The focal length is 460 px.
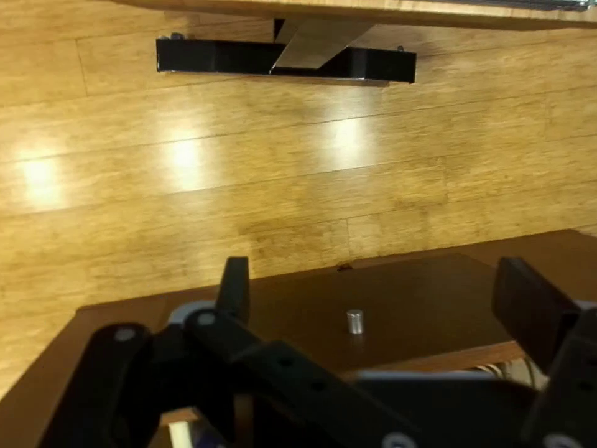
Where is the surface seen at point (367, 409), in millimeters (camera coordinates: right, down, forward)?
(12, 31, 77)

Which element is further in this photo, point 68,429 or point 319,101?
point 319,101

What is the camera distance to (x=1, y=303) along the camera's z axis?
1160 millimetres

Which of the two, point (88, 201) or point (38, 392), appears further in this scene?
point (88, 201)

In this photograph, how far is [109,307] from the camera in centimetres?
117.0

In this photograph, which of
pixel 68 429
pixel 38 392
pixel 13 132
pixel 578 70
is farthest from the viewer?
pixel 578 70

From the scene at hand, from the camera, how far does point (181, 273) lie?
1224 millimetres

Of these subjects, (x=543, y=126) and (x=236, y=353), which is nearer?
(x=236, y=353)

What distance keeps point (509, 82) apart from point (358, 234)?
593mm

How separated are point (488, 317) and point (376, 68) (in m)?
0.870

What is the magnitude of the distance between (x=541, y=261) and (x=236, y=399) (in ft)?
4.048

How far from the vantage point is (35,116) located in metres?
1.088

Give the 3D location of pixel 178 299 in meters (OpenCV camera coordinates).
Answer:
(-0.311, 0.196, 1.172)

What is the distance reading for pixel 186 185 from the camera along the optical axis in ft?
3.884

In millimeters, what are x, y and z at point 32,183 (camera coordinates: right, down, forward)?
(-663, -100, 1117)

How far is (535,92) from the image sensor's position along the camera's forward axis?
1.308m

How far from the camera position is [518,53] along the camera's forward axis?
4.197 ft

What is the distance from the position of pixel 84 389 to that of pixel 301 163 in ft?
3.798

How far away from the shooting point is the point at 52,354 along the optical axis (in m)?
0.898

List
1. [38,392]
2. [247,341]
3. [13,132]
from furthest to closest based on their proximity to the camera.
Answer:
[13,132] > [38,392] > [247,341]

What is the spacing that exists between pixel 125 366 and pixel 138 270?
1177 millimetres

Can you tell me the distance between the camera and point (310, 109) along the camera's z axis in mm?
1208

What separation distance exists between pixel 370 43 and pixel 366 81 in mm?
102
